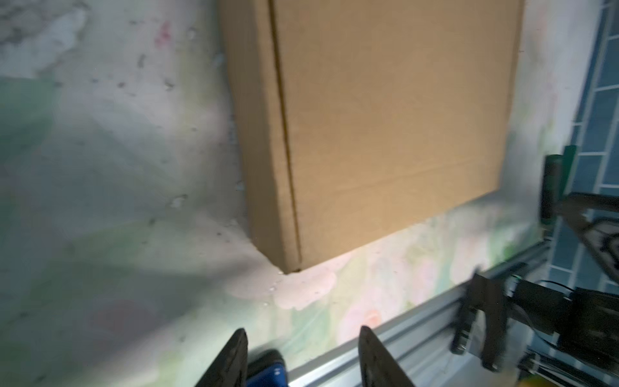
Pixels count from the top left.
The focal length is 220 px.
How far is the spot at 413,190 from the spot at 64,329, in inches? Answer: 6.6 in
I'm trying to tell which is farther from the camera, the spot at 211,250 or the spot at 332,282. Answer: The spot at 332,282
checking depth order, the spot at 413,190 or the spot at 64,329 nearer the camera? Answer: The spot at 64,329
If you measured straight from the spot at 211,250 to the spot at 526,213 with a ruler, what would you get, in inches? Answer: 20.6 in
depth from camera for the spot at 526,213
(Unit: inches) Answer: 15.1 in
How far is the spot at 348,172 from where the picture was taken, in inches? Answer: 3.6 in
